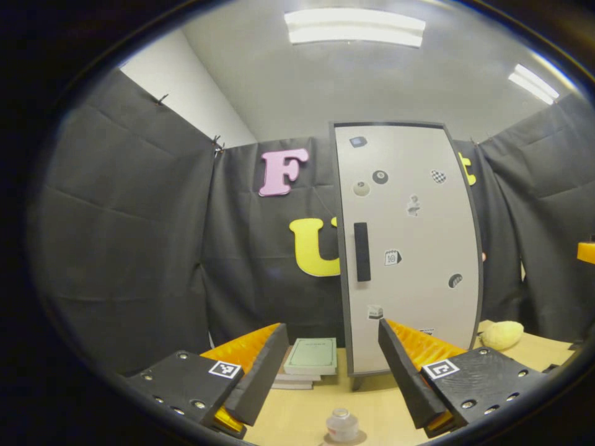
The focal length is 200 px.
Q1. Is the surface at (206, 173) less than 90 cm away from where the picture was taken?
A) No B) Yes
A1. A) No

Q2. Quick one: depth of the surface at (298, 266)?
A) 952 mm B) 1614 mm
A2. A) 952 mm

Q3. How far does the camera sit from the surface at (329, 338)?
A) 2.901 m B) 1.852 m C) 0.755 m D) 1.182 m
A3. C) 0.755 m

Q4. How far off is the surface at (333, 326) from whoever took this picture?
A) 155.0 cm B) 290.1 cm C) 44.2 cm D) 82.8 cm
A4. D) 82.8 cm

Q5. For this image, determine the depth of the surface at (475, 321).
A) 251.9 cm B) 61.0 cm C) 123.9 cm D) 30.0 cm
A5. D) 30.0 cm

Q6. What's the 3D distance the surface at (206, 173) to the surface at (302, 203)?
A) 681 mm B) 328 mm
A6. A) 681 mm

